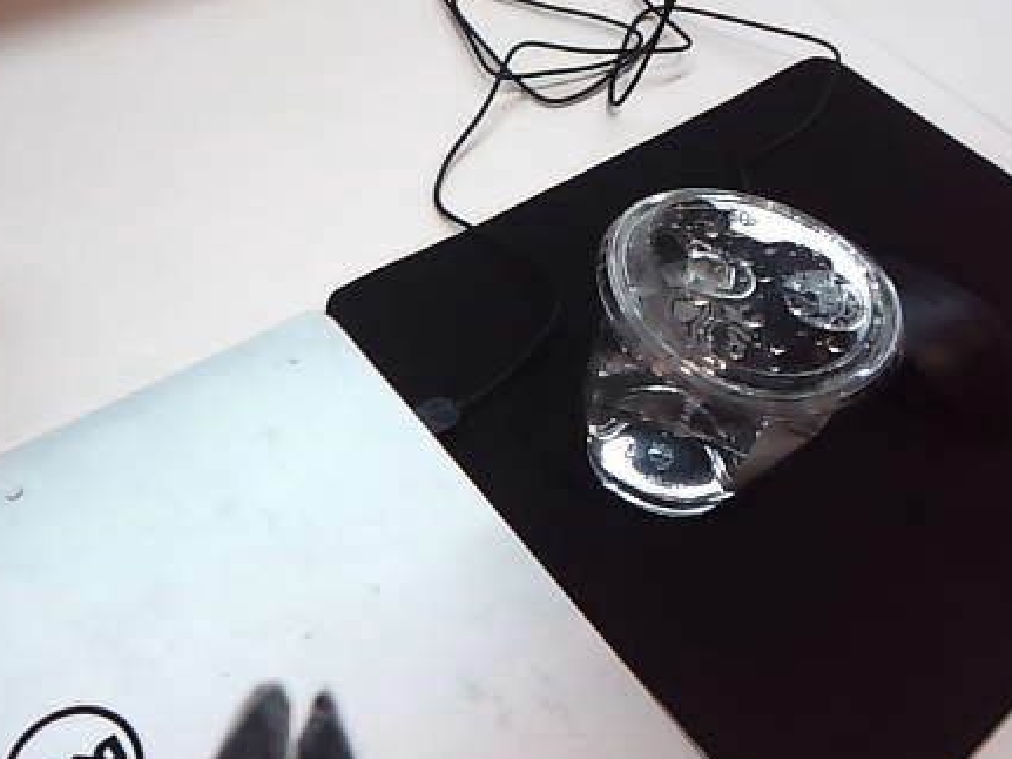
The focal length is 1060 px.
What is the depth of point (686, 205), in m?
0.369
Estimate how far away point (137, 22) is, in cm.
59.1
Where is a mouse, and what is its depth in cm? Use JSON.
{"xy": [961, 377], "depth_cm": 44.8}
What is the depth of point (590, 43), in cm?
62.0
